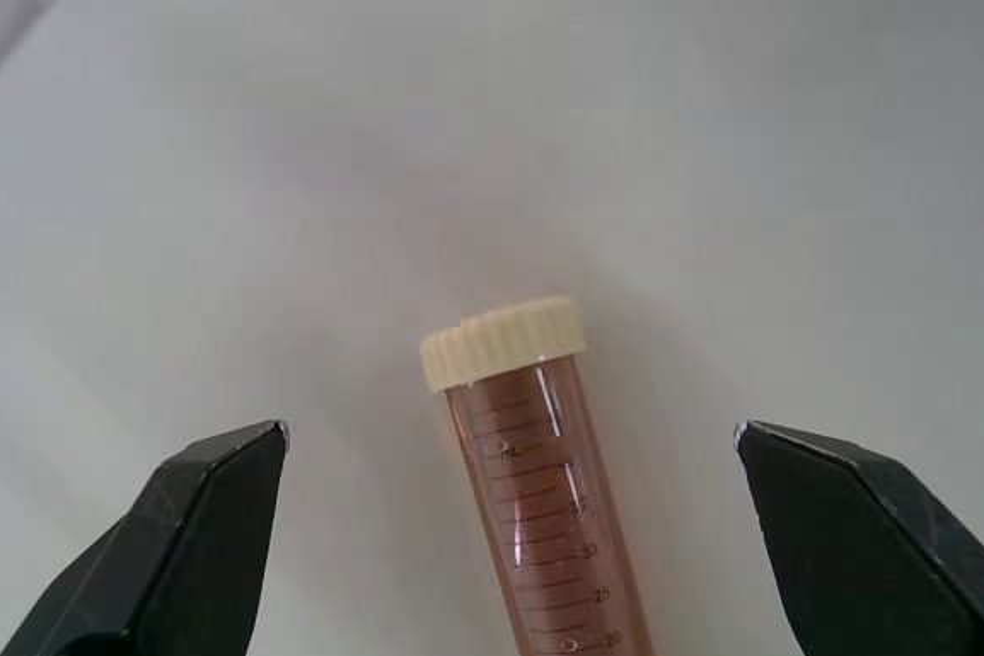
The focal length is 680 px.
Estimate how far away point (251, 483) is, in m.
0.085
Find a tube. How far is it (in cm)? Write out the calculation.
Location: (561, 597)
Opposite edges: (496, 569), (624, 540)
Size in pixels = √((624 − 496)² + (569 − 540)²) = 131 px
Actual size ≈ 2.8 cm
Depth = focal length × actual size ÷ size in pixels = 680 × 2.8 ÷ 131 = 14.5 cm
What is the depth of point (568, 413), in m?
0.135
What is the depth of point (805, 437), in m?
0.089
